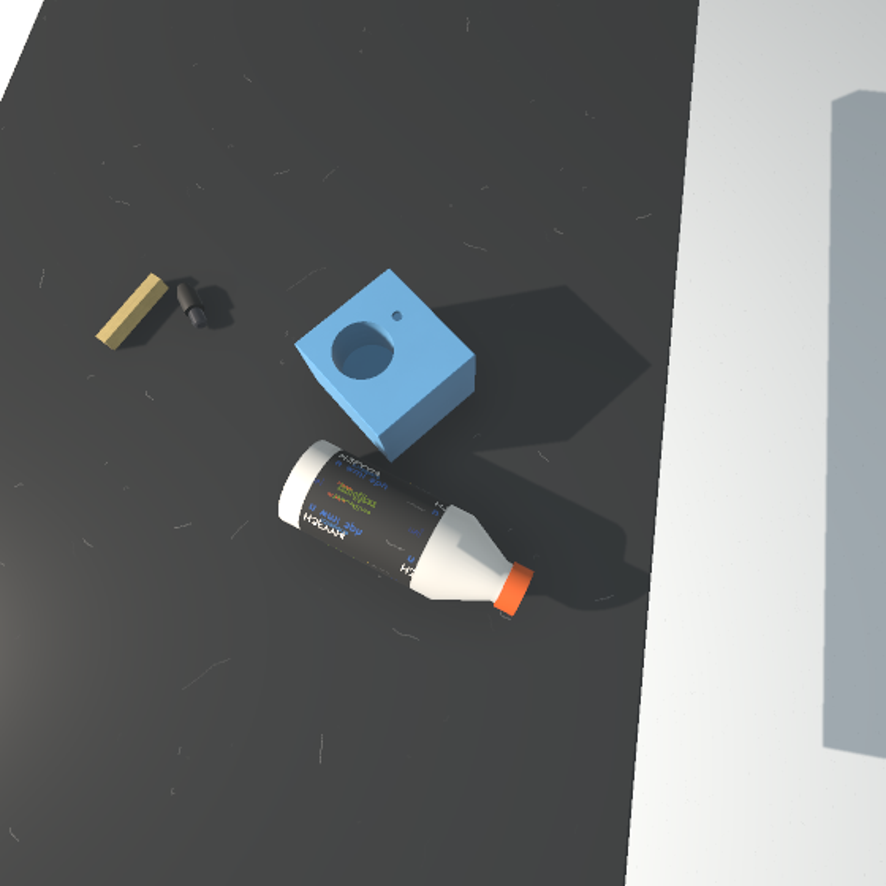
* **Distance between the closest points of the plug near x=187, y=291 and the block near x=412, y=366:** 9 centimeters
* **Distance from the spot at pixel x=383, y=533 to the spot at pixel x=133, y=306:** 27 centimeters
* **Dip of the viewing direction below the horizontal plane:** 74 deg
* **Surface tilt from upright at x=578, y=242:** 90 deg
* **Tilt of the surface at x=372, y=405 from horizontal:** 0 deg
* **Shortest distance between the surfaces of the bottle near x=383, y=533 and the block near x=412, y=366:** 1 centimeter
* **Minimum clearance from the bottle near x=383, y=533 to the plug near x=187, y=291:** 14 centimeters
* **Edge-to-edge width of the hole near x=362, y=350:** 4 centimeters
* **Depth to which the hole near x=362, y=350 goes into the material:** 4 centimeters
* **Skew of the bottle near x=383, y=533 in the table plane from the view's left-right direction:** 27 deg
